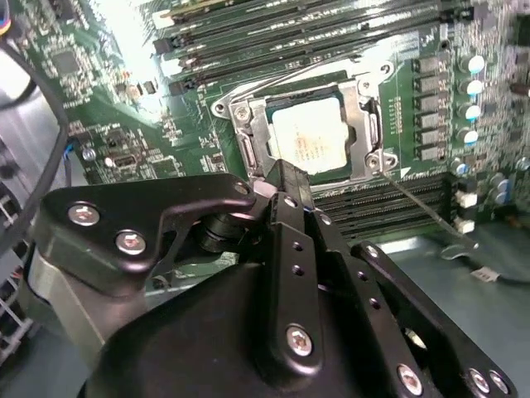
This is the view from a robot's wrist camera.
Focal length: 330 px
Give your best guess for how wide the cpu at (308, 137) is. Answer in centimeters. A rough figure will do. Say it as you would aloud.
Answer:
Five centimetres
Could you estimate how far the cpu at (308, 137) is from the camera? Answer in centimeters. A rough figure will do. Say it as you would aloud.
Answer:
Nineteen centimetres
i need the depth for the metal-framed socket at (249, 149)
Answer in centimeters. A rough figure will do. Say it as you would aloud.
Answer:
Twenty centimetres
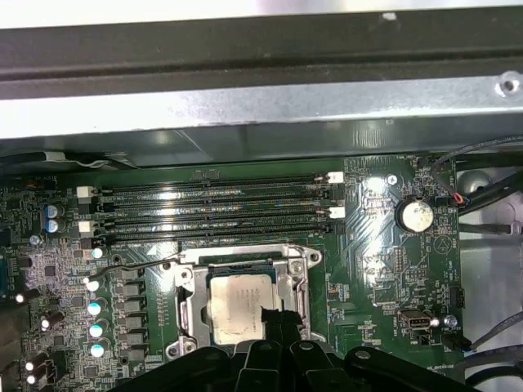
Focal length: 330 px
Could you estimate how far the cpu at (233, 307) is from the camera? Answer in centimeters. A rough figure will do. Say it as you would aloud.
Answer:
Twenty centimetres
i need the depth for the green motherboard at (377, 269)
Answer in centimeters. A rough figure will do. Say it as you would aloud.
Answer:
Twenty-one centimetres
